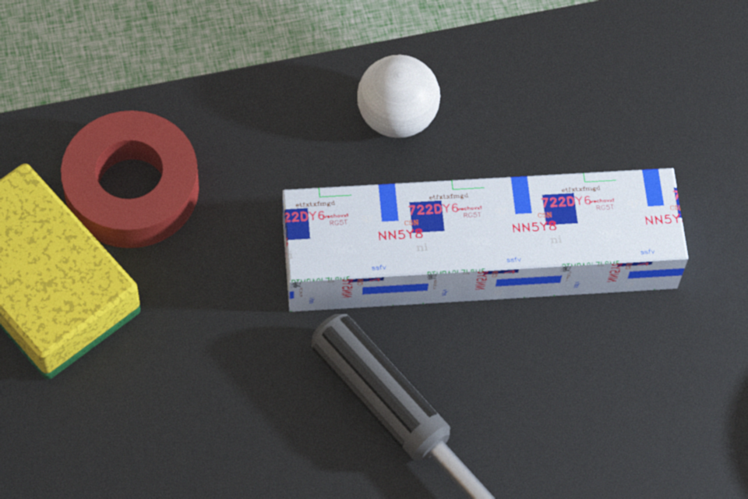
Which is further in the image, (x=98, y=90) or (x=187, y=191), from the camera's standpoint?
(x=98, y=90)

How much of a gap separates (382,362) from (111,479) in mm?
133

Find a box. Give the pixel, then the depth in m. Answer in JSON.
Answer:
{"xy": [482, 239], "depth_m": 1.003}

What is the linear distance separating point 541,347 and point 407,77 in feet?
0.469

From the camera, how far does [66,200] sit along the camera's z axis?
1032mm

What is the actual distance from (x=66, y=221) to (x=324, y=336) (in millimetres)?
132

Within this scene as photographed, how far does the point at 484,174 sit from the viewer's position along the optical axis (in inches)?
41.57

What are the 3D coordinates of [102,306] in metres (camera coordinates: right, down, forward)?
(-0.123, 0.026, 0.986)

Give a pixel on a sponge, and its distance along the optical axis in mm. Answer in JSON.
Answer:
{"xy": [55, 277], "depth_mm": 992}

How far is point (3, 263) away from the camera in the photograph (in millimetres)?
994

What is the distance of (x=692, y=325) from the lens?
1023 mm

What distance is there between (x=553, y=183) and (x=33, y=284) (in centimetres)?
24.6

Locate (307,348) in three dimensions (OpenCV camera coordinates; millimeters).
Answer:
(-31, 46, 1011)

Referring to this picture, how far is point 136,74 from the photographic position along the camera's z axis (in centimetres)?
214.6

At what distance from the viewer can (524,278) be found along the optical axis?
3.305ft

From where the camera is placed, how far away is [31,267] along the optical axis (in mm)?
994

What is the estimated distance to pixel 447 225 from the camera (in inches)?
39.57

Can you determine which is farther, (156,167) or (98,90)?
(98,90)

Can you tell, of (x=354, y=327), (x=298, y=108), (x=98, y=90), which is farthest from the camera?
(x=98, y=90)
